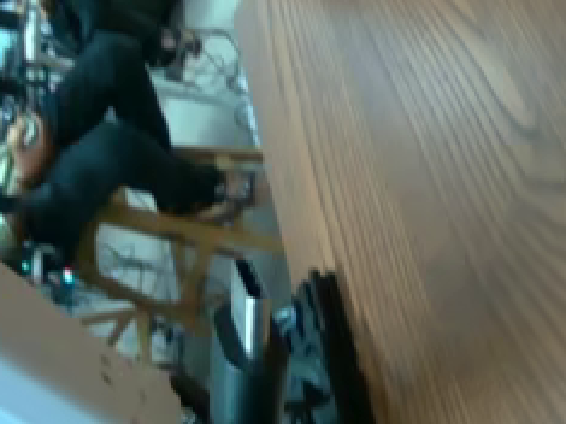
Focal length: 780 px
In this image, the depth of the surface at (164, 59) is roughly 10.9 feet.
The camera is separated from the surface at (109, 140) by 5.9 feet.
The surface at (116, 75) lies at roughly 6.6 feet from the camera.
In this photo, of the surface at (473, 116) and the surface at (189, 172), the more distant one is the surface at (189, 172).
